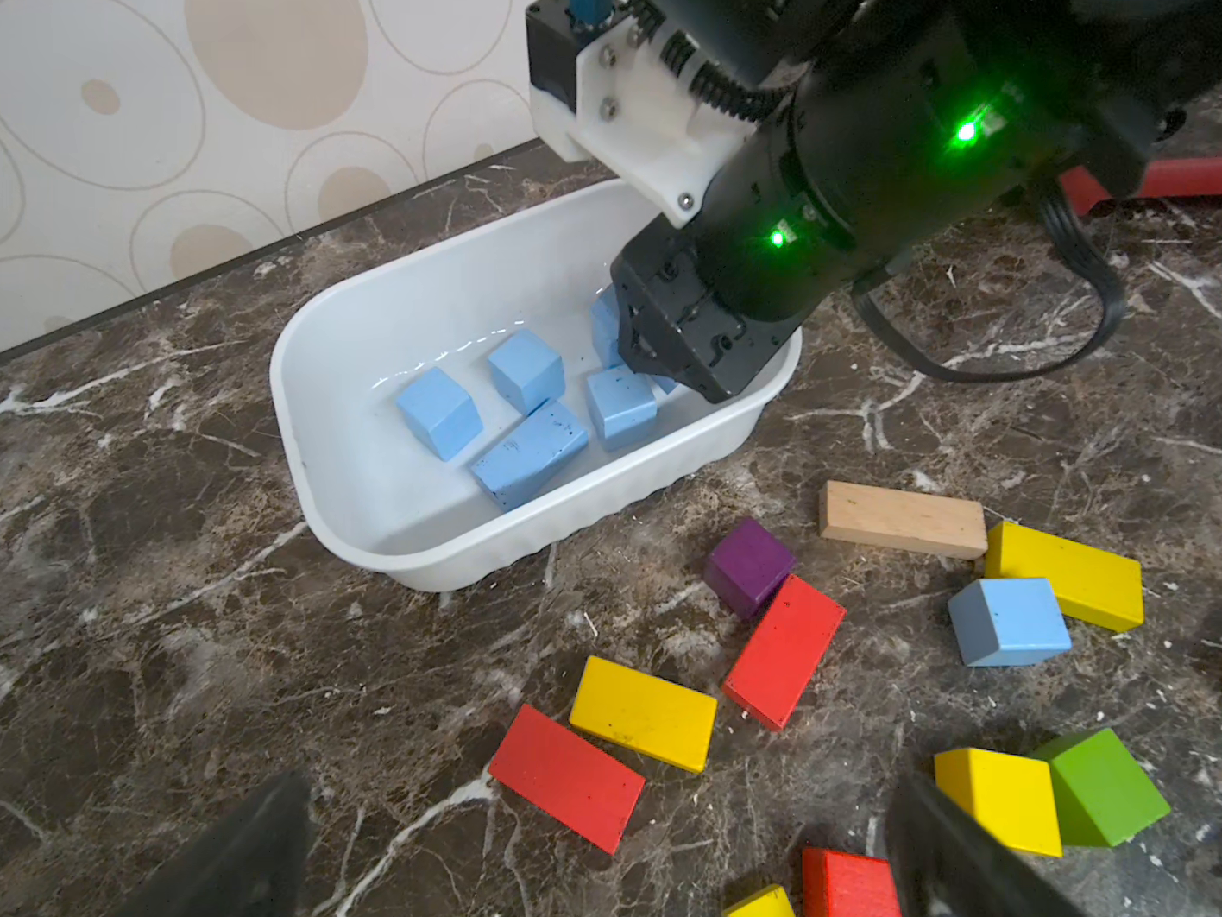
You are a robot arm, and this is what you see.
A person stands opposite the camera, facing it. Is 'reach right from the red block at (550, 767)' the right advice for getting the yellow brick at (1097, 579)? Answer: no
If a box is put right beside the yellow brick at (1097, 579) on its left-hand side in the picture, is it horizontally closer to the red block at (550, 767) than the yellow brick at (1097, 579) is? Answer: yes
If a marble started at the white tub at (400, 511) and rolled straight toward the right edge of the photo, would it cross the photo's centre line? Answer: yes
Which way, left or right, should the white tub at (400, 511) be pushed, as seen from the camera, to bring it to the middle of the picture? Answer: right
